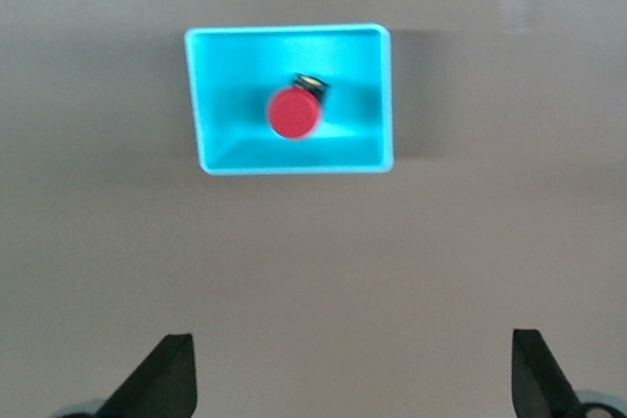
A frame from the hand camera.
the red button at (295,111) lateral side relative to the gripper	Left
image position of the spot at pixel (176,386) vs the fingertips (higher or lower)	Lower
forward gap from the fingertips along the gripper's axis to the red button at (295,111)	8.9 in
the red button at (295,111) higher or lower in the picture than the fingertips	Higher
